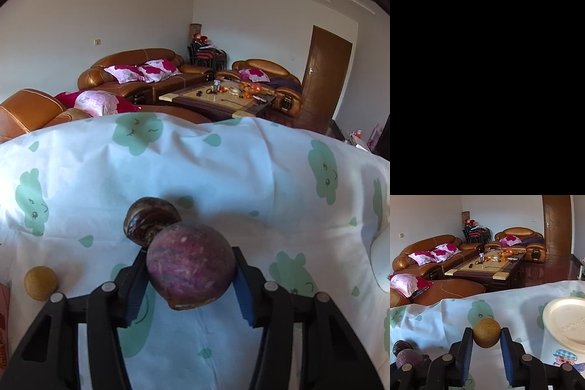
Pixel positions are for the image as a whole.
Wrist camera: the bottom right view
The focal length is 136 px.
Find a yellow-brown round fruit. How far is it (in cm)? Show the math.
Location: (486, 333)
Edge pixels: (475, 343), (497, 322)
Size in the image = √((497 − 475)² + (343 − 322)²) = 30 px
True size ≈ 2.6 cm
Depth = focal length × true size / size in the image = 136 × 2.6 / 30 = 11.8 cm
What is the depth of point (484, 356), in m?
0.207
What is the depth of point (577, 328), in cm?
12.1
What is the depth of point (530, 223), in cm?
343.0
